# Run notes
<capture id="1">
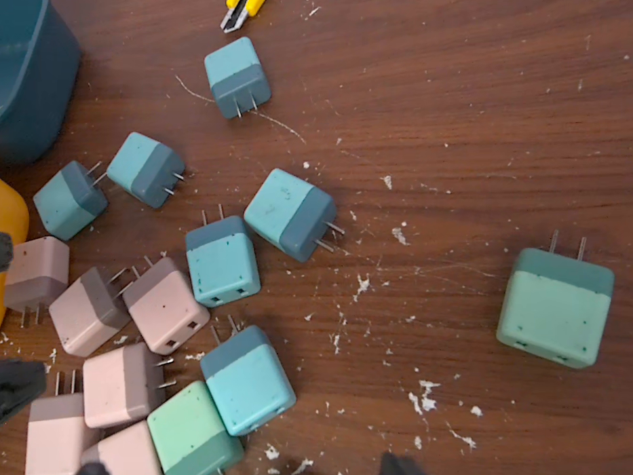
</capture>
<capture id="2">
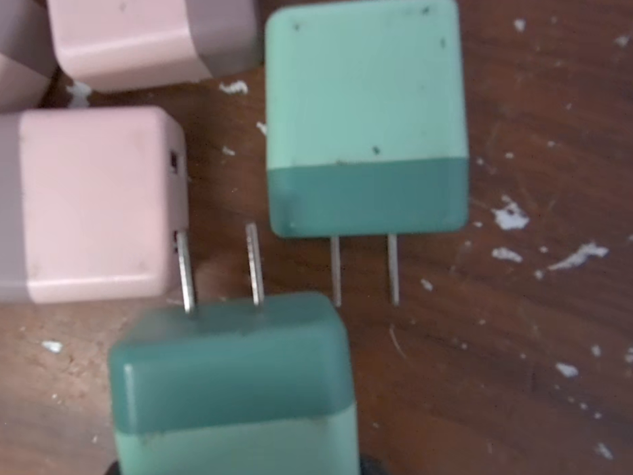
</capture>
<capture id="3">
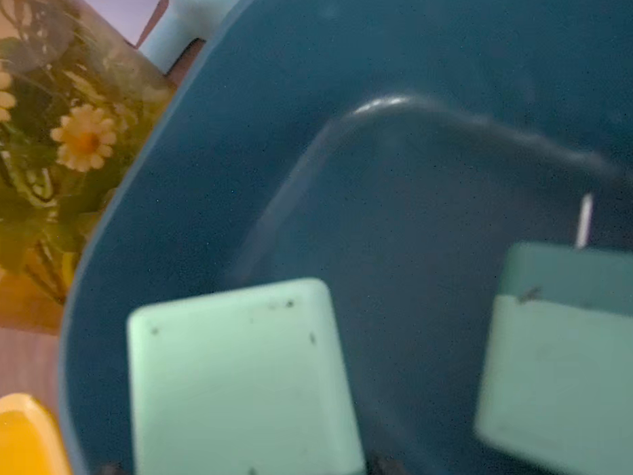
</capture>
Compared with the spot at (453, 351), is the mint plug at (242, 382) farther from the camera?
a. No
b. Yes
a.

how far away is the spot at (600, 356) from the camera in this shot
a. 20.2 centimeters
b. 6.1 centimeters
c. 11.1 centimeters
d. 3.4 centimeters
c.

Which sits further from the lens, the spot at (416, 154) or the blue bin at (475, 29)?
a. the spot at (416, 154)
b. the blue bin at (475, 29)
a.

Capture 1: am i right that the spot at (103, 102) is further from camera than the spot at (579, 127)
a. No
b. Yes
b.

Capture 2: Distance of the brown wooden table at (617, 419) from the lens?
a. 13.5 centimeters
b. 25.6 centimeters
a.

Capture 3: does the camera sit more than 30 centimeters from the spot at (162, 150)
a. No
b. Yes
a.

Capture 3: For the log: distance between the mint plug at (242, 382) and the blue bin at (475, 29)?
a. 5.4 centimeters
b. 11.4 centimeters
b.

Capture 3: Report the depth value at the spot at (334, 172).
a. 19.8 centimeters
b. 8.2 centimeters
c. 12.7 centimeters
a.

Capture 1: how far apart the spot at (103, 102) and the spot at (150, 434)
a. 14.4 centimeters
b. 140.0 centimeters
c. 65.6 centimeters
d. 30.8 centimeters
d.

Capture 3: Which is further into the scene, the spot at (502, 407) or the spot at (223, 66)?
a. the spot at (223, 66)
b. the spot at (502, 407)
a.

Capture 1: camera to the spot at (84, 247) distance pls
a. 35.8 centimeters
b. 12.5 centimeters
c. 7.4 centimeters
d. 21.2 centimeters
a.

